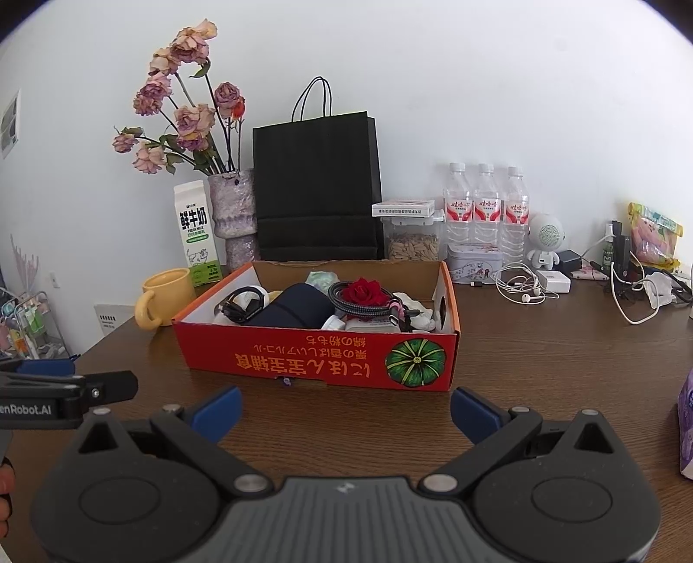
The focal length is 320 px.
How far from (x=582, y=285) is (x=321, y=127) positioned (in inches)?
24.43

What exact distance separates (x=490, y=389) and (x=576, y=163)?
23.40 inches

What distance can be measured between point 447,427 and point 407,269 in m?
0.283

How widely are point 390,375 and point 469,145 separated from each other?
0.541 metres

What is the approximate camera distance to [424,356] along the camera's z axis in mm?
302

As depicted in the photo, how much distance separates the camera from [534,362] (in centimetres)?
34.6

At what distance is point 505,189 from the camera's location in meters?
0.584

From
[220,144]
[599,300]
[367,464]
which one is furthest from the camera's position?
[220,144]

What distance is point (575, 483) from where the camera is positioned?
0.151ft

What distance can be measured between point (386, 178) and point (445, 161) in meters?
0.135

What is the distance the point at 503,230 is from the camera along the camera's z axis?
1.991ft

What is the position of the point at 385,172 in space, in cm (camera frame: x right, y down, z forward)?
(8.2, -30.7, 65.5)

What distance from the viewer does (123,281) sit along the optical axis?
99.1cm

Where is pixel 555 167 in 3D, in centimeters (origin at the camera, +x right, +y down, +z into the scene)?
(45.9, -32.1, 55.1)

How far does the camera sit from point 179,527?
3.9cm

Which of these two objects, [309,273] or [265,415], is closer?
[265,415]

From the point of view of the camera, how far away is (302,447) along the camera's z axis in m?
0.268

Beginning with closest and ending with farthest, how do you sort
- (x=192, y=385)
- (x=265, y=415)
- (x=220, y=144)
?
(x=265, y=415) < (x=192, y=385) < (x=220, y=144)

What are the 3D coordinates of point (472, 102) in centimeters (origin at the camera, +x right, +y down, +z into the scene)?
(26.4, -44.6, 54.0)

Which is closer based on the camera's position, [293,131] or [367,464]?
[367,464]

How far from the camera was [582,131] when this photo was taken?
49.2 centimetres

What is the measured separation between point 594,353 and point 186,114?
78.2cm

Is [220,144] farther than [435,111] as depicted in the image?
Yes
